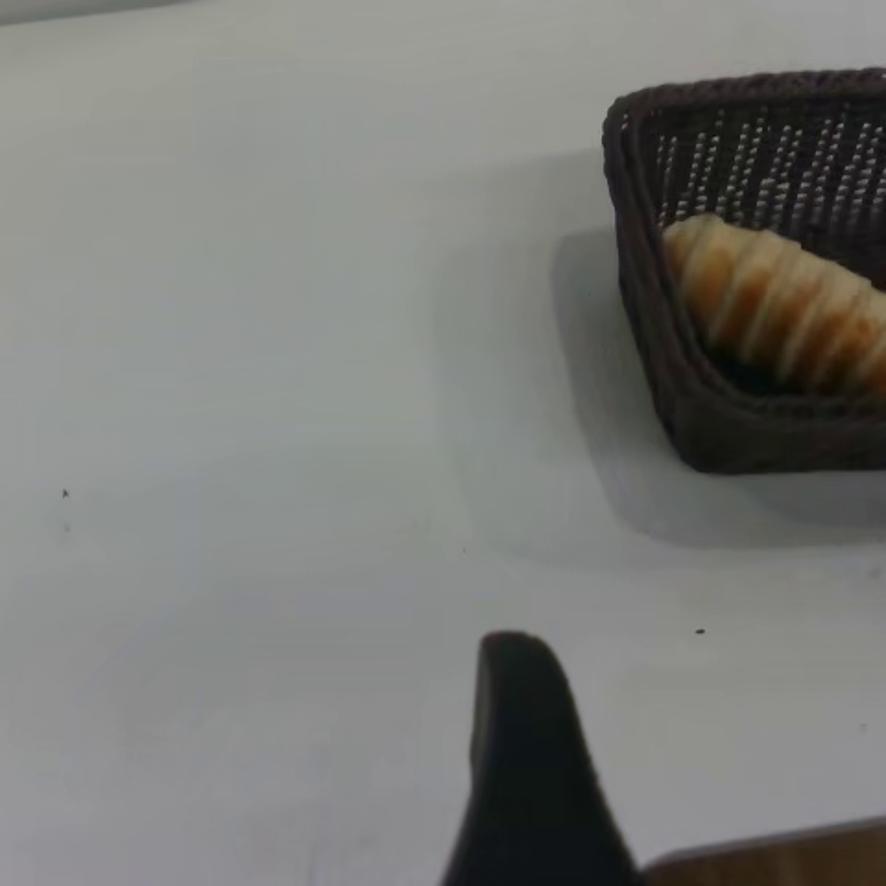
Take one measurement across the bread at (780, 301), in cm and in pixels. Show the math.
True size ≈ 5.5 cm
Opposite edges: (749, 364), (805, 251)
Size in the image = sqrt((805 - 749)^2 + (364 - 251)^2) = 126 px
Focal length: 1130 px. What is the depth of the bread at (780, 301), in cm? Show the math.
Depth = focal length * true size / size in the image = 1130 * 5.5 / 126 = 49.3 cm
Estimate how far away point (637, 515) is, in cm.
53.2
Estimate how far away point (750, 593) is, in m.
0.510
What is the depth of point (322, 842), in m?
0.459
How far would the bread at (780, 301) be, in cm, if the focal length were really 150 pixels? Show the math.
Depth = focal length * true size / size in the image = 150 * 5.5 / 126 = 6.5 cm
